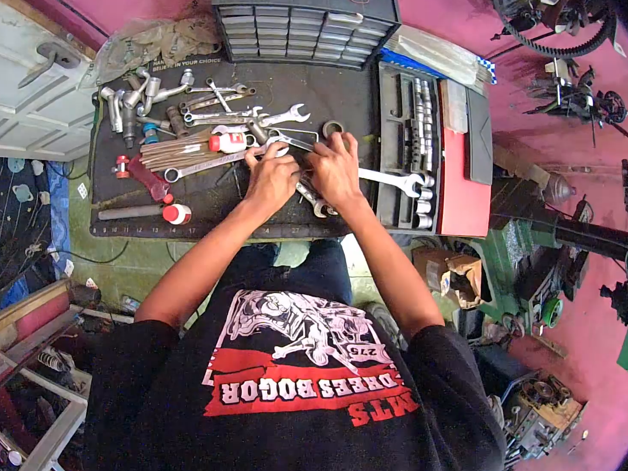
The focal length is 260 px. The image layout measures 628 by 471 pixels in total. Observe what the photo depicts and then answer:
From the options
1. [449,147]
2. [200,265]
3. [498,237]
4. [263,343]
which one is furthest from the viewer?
[498,237]

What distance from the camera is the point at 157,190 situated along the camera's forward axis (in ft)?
1.500

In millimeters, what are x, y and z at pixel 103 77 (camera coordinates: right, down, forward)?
(-464, -376, 376)

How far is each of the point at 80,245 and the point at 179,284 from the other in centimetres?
139.2

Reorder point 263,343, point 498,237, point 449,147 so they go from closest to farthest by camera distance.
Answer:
point 263,343, point 449,147, point 498,237

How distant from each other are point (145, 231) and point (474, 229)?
776 millimetres

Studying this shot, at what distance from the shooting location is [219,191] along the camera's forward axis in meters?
0.505

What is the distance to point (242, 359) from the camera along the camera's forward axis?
8.36 inches

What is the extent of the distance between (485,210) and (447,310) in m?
1.158

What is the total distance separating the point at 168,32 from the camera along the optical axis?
38.3 cm

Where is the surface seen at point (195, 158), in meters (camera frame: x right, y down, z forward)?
(-0.230, -0.155, 0.471)

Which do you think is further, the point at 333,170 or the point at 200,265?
the point at 333,170

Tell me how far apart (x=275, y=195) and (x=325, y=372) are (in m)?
0.310

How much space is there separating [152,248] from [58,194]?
74.7 cm

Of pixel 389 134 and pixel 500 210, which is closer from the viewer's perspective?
pixel 389 134

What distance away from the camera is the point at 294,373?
207 mm

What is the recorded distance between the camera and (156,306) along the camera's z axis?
0.305m

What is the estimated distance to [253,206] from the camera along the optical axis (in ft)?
1.435

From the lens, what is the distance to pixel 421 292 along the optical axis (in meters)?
0.375

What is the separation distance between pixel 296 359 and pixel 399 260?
0.239 metres

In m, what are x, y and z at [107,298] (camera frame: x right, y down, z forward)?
(-1.167, 0.359, 1.138)

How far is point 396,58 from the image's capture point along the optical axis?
475 millimetres

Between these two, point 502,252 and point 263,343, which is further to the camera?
point 502,252
